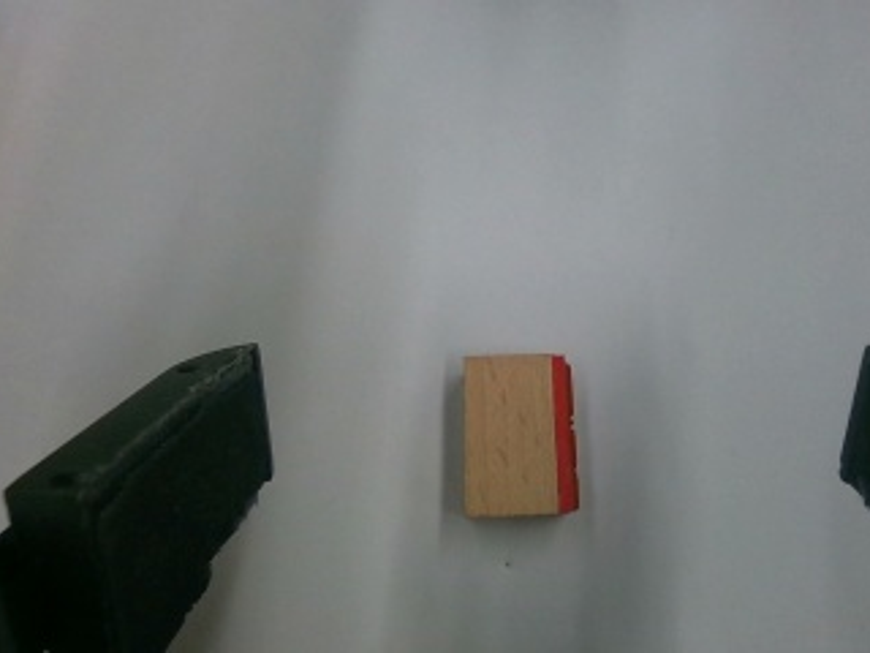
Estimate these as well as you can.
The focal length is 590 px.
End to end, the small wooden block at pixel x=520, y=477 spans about 0.035 metres.
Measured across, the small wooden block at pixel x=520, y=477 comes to 0.024 metres.
